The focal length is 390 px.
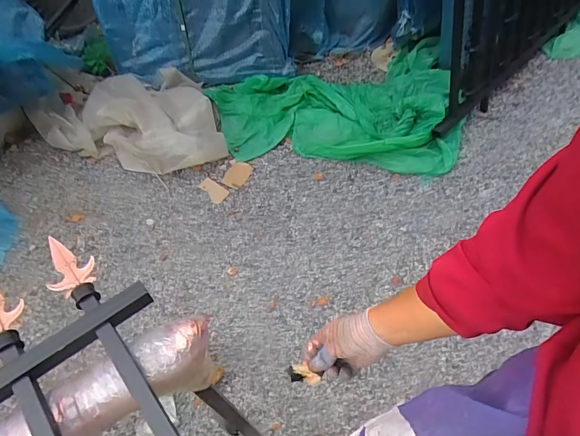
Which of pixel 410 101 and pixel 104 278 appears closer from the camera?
pixel 104 278

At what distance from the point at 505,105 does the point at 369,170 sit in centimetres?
87.4

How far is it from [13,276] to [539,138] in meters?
2.21

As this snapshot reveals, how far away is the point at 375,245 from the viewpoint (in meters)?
1.45

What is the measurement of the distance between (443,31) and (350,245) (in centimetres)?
141.4

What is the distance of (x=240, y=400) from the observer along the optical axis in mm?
1167

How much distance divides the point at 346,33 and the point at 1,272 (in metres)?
1.93

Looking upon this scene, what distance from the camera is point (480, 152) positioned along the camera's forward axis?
173.0cm

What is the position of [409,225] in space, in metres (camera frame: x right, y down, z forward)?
(0.451, 0.027, 1.488)

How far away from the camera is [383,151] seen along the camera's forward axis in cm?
161.7

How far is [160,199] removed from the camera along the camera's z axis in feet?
4.97

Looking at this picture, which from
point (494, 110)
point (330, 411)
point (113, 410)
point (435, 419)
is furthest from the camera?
point (494, 110)

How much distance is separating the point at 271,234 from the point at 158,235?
16.26 inches

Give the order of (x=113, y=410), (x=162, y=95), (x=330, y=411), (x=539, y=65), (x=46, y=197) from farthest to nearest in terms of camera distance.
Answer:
(x=539, y=65) → (x=162, y=95) → (x=46, y=197) → (x=330, y=411) → (x=113, y=410)

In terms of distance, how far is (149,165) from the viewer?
5.079 ft

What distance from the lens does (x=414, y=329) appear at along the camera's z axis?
0.49 meters

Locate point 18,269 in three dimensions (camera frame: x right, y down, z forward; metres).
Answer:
(-0.940, 0.178, 1.366)

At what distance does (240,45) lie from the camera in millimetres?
1762

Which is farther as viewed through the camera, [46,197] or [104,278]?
[46,197]

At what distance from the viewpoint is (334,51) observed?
2075mm

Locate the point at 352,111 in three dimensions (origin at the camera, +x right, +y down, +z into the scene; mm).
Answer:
(269, -459, 1699)

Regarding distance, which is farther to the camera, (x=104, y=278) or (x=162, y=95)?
(x=162, y=95)

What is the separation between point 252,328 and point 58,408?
0.72m
